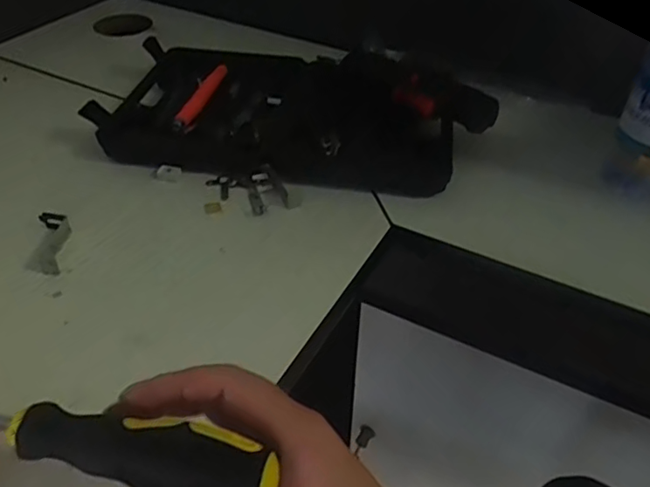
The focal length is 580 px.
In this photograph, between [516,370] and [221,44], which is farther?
[221,44]

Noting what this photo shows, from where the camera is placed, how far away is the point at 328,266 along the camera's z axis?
46.2 centimetres

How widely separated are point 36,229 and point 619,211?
536 millimetres

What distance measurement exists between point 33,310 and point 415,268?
32.6 centimetres

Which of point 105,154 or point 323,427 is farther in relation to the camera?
point 105,154

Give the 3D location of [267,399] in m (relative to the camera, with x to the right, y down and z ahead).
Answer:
(-0.023, 0.063, 0.234)

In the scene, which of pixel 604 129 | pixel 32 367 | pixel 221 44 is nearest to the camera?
pixel 32 367

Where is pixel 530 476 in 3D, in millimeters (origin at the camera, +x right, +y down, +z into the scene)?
(222, 251, 625)

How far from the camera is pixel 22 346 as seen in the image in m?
0.401

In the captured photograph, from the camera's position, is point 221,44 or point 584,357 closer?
point 584,357

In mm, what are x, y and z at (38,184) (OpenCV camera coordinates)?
(-269, -55, 543)

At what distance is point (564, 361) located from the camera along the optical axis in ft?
1.752

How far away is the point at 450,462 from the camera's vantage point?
2.242ft

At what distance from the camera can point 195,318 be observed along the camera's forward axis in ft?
1.404

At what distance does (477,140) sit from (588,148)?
0.363 ft

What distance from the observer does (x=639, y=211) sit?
1.762 feet

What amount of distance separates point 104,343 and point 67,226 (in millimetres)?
133

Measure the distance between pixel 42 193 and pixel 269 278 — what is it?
0.240 metres

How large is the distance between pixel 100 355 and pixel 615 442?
0.473 metres

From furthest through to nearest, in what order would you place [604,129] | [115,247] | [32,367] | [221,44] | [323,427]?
[221,44] → [604,129] → [115,247] → [32,367] → [323,427]

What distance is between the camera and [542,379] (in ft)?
1.864

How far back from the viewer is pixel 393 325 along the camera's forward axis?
63.1 cm

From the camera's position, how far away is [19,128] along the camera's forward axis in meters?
0.618
